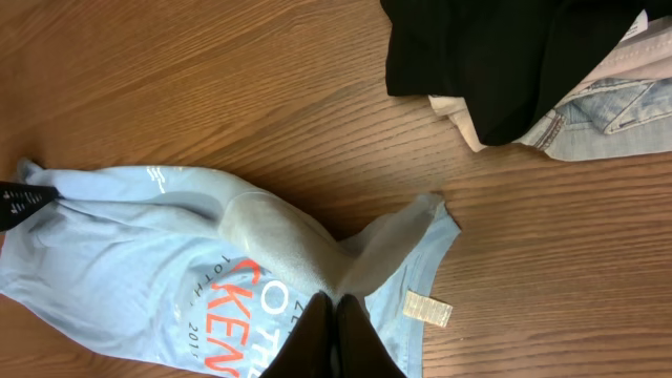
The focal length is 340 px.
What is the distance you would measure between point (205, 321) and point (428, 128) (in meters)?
0.349

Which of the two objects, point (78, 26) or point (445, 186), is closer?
point (445, 186)

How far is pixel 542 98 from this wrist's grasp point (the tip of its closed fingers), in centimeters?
19.2

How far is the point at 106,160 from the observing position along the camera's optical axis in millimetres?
491

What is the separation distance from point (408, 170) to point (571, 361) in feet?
0.784

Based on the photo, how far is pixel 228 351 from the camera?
0.412 meters

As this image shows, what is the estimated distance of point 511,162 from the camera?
1.056 feet

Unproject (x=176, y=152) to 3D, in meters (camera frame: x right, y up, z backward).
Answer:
(-0.206, 0.046, -0.448)

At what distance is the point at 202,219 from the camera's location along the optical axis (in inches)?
16.21

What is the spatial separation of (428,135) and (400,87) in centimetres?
6.6

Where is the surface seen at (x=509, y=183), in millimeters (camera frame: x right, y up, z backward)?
(169, 4, -324)

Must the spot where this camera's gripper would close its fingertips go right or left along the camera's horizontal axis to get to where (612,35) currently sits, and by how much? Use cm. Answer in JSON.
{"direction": "right", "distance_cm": 15.3}

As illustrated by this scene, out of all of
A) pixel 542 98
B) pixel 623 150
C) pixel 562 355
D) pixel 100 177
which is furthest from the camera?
pixel 100 177

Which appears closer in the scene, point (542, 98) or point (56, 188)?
point (542, 98)

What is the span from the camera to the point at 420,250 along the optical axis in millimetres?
348

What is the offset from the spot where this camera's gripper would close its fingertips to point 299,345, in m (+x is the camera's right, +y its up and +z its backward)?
(-0.006, 0.005, 0.031)

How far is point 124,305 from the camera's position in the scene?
0.477 meters

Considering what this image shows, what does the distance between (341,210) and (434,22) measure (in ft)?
0.678

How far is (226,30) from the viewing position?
0.407m

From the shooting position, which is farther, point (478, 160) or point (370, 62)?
point (370, 62)

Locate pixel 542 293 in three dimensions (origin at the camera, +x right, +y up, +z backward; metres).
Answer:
(0.201, -0.102, -0.324)

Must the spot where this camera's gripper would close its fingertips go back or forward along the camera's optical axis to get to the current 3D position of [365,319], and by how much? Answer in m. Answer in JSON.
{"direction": "back", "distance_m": 0.019}

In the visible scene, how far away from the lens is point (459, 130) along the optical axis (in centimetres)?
33.4

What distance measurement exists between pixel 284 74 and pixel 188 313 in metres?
0.317

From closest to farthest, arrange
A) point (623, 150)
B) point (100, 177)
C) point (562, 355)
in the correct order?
point (623, 150)
point (562, 355)
point (100, 177)

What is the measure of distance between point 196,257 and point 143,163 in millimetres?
157

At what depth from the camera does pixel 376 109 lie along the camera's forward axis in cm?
35.9
